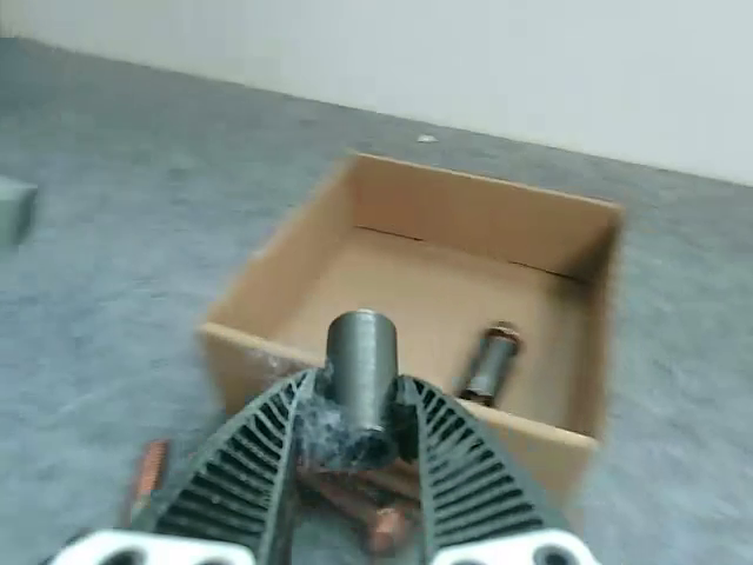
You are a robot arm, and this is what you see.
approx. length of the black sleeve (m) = 0.036
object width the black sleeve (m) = 0.014
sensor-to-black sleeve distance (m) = 0.121
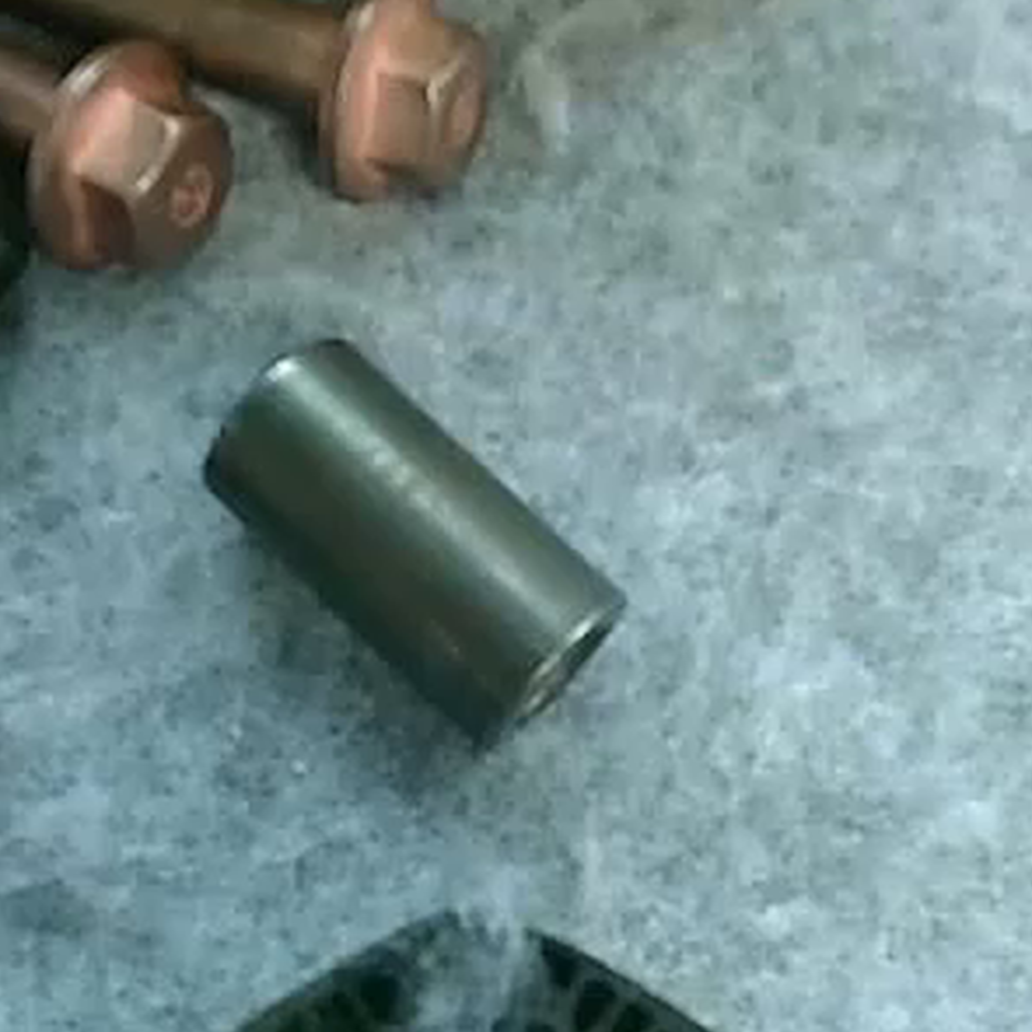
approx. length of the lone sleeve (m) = 0.035
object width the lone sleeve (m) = 0.017
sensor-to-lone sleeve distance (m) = 0.127
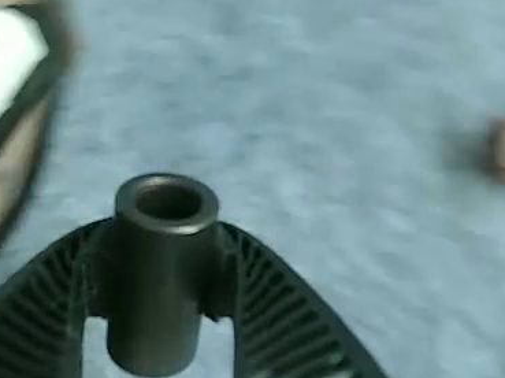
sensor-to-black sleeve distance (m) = 0.107
